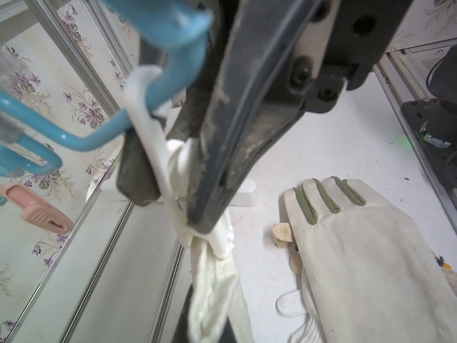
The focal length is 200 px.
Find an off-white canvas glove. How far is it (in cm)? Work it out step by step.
Location: (390, 309)
Opposite edges: (320, 319), (430, 252)
Span in the image = sqrt((430 - 320)^2 + (319 - 252)^2) = 129 px
Real span: about 14.1 cm
Depth = focal length * real span / span in the image = 200 * 14.1 / 129 = 21.9 cm
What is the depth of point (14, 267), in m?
0.435
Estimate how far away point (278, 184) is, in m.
0.406
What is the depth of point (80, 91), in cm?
59.4
